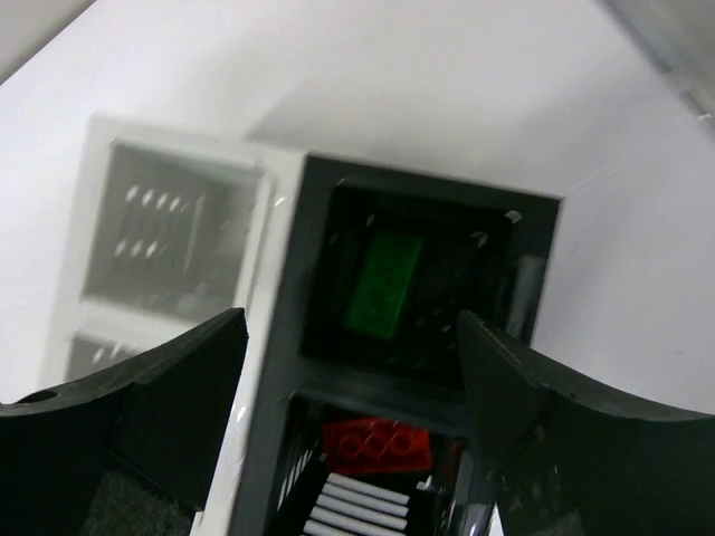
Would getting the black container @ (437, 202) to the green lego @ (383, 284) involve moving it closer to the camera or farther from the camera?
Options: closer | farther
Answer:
farther
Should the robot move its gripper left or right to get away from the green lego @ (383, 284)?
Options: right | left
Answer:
left
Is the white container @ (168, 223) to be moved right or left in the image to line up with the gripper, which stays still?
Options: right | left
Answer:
right
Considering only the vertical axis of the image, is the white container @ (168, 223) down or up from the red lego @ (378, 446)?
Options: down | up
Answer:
up
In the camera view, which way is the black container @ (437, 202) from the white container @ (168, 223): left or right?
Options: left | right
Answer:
right
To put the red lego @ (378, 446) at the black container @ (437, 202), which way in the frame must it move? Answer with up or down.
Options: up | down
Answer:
up
